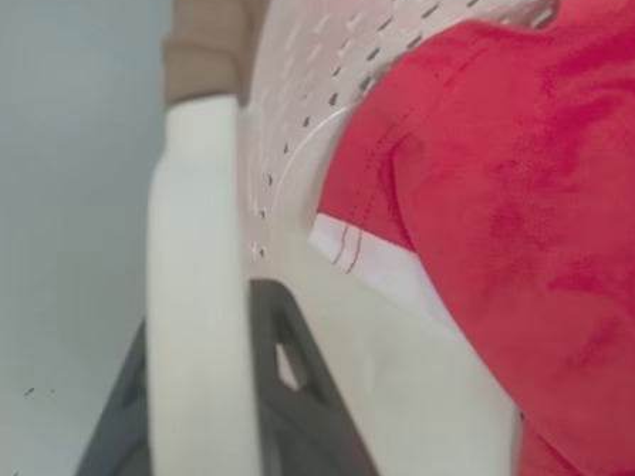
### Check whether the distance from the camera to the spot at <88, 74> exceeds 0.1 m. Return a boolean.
true

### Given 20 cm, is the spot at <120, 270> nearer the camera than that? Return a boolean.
false

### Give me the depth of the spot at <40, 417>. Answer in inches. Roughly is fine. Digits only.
10

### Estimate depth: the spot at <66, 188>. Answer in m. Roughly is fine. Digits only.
0.24

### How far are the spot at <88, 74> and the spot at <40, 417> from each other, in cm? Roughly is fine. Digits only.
13

